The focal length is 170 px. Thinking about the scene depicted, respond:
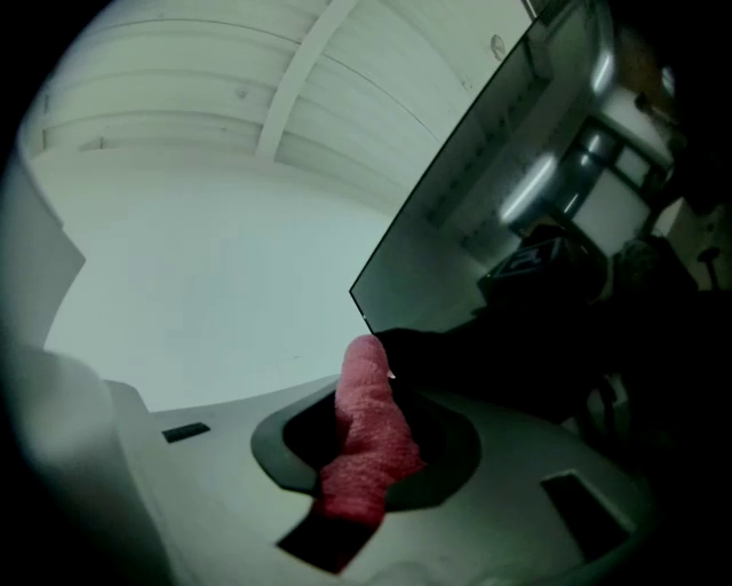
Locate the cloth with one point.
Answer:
[366, 434]

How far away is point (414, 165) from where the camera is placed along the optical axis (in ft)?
4.312

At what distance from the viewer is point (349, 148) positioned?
1.019 m

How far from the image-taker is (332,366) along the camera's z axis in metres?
0.231

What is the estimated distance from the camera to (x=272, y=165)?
0.723 m

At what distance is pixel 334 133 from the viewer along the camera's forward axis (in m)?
0.902

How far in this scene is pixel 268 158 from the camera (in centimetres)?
75.7

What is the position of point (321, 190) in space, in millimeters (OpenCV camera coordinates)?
(-222, -504, 764)

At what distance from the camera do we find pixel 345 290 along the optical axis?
1.186 feet

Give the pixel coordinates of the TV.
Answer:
[492, 206]

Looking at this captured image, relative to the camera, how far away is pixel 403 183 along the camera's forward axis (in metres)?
1.431
